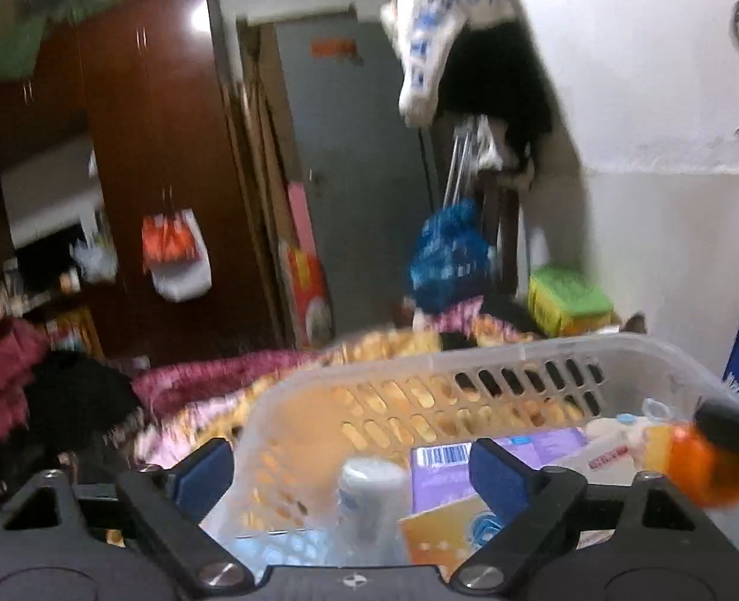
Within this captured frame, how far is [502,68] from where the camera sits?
43.98 inches

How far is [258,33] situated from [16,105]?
5.177 ft

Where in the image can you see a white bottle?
[371, 493]

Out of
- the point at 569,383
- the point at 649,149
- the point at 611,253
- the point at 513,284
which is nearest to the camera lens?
the point at 569,383

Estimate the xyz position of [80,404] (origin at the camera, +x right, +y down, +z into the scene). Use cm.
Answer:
(-76.8, 26.0, 95.4)

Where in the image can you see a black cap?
(731, 426)

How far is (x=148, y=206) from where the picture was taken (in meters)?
2.091

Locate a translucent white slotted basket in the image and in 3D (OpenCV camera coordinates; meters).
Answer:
[468, 354], at (0.065, 0.035, 0.279)

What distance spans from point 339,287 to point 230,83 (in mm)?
1414

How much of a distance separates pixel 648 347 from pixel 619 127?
892 mm

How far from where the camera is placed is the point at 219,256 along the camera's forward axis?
87.58 inches

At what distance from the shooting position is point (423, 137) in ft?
8.446

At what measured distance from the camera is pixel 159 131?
2.001m

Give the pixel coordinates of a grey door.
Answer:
(351,175)

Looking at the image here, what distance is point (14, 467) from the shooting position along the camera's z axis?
0.654 m

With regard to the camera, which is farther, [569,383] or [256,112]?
[256,112]

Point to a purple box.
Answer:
(441, 483)

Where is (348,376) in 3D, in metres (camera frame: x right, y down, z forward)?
(-0.013, 0.050, 0.283)

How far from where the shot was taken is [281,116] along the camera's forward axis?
243.9 centimetres

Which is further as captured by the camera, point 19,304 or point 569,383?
point 19,304

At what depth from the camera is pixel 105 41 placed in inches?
70.00

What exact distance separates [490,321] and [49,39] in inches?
107.93

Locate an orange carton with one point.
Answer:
(445, 534)
